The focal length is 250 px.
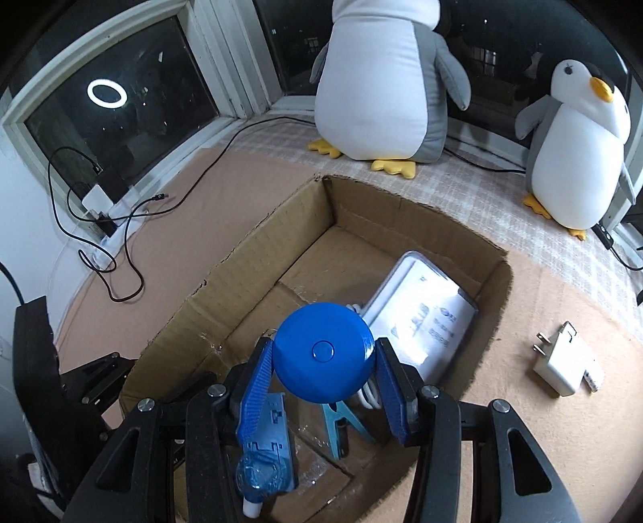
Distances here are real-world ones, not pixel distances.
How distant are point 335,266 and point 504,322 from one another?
0.519ft

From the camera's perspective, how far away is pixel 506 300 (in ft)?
0.367

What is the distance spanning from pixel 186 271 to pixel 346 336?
0.228m

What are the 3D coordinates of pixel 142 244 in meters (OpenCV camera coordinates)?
(-0.284, -0.054, 0.311)

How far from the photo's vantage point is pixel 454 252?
0.162 meters

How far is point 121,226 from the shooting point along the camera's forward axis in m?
0.311

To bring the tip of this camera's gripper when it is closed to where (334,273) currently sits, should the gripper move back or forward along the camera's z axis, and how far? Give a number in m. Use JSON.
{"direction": "forward", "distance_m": 0.083}

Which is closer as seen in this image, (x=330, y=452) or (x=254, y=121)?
(x=330, y=452)

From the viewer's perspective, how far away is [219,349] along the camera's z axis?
7.84 inches

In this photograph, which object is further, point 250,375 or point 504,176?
point 504,176

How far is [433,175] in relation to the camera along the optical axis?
266 mm

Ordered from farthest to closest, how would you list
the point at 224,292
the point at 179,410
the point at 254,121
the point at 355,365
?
the point at 254,121, the point at 224,292, the point at 355,365, the point at 179,410

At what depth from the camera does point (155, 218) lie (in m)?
0.335

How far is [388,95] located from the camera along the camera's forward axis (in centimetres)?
20.5

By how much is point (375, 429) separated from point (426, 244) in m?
0.141

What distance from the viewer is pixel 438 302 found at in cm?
14.5

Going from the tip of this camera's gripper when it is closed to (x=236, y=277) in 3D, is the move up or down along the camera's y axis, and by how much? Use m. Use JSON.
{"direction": "up", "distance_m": 0.038}

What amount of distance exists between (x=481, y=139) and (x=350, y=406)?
0.382 metres

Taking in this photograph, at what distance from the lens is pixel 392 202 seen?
0.573ft

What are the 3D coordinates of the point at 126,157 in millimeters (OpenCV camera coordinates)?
(-389, -241, 330)

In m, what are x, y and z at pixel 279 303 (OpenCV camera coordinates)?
(-0.037, 0.021, 0.212)

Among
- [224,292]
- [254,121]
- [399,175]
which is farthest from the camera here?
[254,121]

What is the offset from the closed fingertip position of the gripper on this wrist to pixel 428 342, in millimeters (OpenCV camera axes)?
(62, 2, 8)

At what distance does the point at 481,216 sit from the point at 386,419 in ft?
0.734

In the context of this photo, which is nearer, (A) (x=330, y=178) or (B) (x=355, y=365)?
(B) (x=355, y=365)

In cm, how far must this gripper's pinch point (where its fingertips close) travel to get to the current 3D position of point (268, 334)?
8.4

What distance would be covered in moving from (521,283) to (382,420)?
0.574 feet
